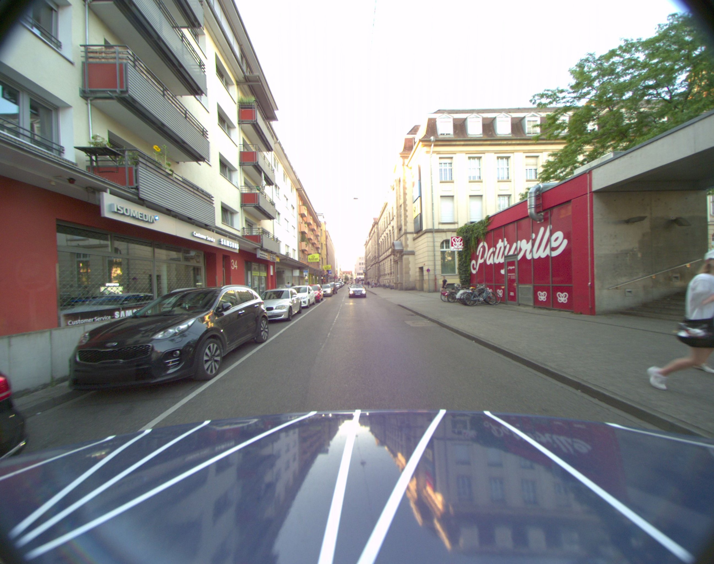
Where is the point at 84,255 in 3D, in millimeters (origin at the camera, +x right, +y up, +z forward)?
(-7601, 823, 6968)

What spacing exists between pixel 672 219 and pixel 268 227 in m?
23.5

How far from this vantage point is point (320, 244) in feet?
186

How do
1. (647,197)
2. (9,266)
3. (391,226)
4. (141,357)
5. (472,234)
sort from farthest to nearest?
1. (391,226)
2. (472,234)
3. (647,197)
4. (9,266)
5. (141,357)

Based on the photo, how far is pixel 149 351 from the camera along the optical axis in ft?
11.8

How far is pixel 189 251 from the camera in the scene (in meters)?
11.5

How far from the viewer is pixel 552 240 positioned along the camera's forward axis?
33.4 ft

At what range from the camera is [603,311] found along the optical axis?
8.45m

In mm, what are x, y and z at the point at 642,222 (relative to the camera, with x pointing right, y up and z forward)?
(9107, 1992, 8044)

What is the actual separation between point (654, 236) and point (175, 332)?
1388 cm

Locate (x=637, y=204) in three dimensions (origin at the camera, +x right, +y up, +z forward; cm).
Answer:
(936, 270, 841)

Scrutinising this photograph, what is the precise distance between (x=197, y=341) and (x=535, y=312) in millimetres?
12554

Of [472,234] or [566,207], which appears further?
[472,234]

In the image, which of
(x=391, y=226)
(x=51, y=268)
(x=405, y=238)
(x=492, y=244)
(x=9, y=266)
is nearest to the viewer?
(x=9, y=266)

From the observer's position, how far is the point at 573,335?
657 centimetres

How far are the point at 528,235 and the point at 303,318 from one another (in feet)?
37.1

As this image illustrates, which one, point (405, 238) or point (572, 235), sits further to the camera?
point (405, 238)

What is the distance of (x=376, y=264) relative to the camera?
71.3 meters

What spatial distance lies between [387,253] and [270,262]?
35556 mm

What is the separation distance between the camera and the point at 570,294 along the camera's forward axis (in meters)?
9.54

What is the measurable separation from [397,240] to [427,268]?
11995 mm

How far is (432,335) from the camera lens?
784cm
